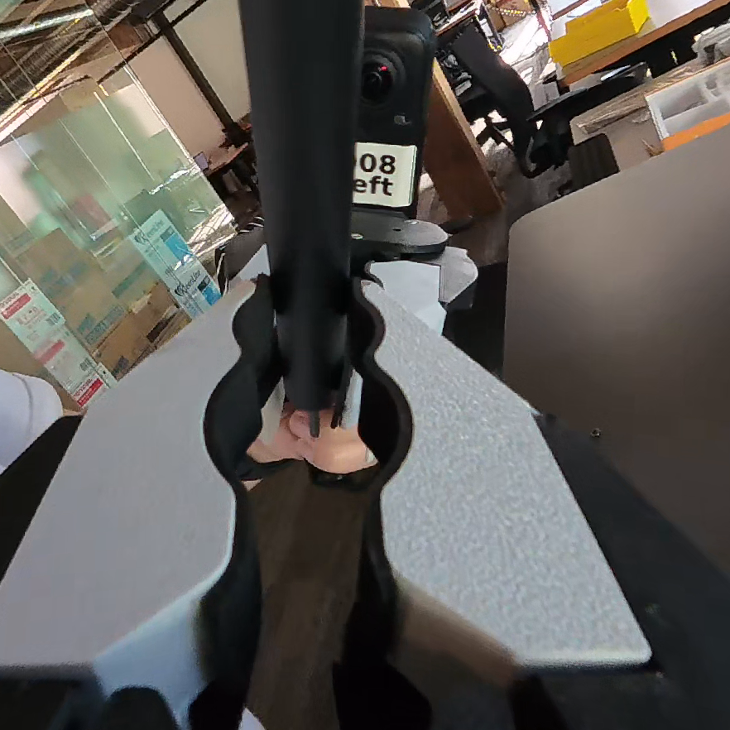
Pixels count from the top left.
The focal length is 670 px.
(1) Is the distance from the camera to pixel x=503, y=179 greater than the distance to pixel x=242, y=535? Write 1 for yes and 0 for no.
Solution: 1
(2) Which is nearer to the camera, would you say: pixel x=202, y=438 or pixel x=206, y=269?
Solution: Pixel x=202, y=438 is closer.
(3) From the camera, how far is pixel x=382, y=12?
Solution: It's 252 millimeters away.
(4) how far is pixel x=382, y=12 from pixel x=242, y=535 in real life
Solution: Just about 235 millimeters.
